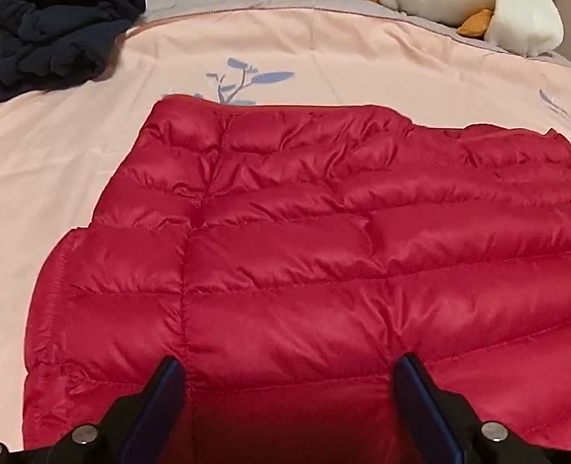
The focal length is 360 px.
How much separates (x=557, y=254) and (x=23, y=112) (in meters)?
0.580

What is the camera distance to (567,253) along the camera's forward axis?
0.141 metres

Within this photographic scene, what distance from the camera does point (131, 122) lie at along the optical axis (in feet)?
1.166

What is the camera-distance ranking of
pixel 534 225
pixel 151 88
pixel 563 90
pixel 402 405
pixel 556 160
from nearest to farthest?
pixel 402 405
pixel 534 225
pixel 556 160
pixel 151 88
pixel 563 90

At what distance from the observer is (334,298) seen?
119 millimetres

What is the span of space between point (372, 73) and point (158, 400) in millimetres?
514

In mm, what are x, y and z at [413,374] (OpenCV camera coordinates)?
(37, 40, 94)

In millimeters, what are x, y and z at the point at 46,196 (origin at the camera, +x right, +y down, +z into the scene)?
(-208, -37, 268)

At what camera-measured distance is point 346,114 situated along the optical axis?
0.656 ft

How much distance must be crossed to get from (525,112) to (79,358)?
622 mm

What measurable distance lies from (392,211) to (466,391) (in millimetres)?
79

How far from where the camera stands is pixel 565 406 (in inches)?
3.82

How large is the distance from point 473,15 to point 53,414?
856 millimetres

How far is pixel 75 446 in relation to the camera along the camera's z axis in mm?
60

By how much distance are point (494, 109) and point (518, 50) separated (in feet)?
0.976

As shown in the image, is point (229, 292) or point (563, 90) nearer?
point (229, 292)

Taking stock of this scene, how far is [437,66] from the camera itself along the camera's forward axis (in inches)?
20.51

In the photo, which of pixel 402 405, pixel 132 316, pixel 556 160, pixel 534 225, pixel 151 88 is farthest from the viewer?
pixel 151 88

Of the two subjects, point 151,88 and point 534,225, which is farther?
point 151,88

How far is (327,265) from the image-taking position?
12.8cm

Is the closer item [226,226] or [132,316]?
[132,316]

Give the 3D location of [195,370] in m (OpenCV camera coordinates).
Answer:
(-0.029, 0.043, 0.106)

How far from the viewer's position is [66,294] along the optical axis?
127mm
